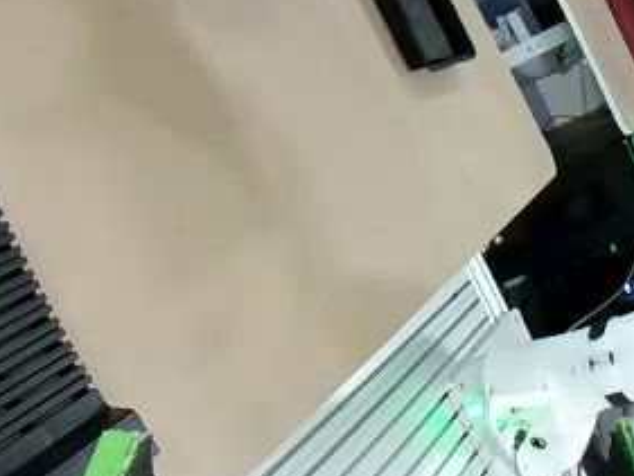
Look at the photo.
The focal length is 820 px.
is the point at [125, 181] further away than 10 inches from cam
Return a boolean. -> true
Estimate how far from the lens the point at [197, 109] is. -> roughly 25 inches
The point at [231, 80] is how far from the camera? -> roughly 27 inches
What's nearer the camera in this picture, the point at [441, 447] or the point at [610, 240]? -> the point at [441, 447]
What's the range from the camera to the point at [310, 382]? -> roughly 25 inches
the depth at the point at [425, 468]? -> roughly 37 inches
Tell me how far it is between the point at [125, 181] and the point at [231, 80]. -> roughly 6 inches
